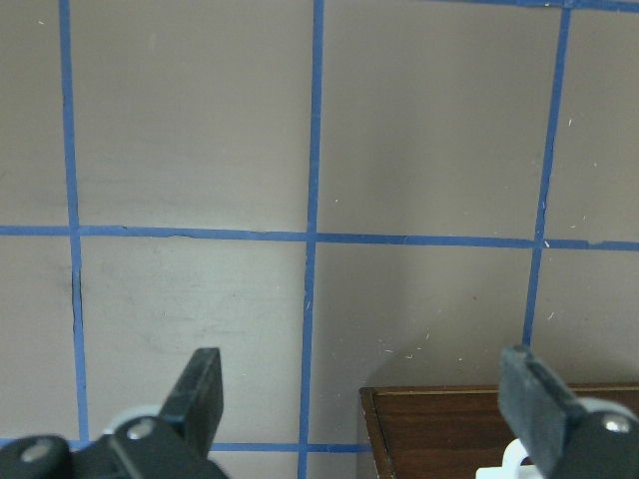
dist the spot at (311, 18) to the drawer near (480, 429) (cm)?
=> 41.5 cm
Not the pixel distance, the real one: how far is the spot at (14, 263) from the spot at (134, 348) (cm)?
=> 14.6 cm
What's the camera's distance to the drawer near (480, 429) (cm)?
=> 42.5 cm
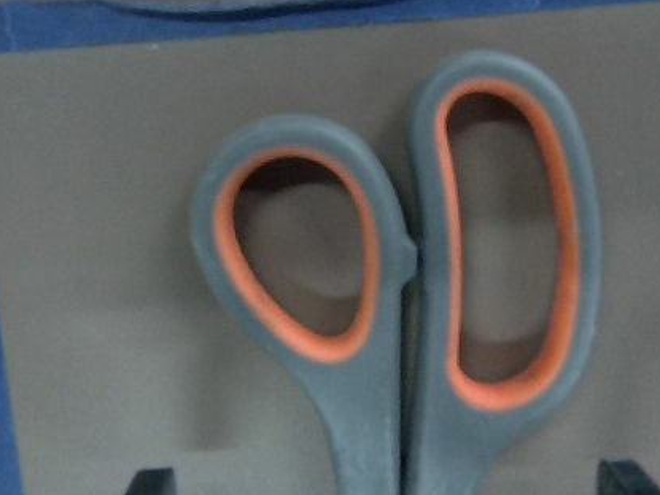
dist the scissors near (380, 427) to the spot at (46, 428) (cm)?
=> 7.2 cm
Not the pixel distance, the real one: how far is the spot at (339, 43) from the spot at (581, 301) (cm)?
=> 7.2 cm
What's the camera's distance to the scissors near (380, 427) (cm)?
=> 14.9 cm
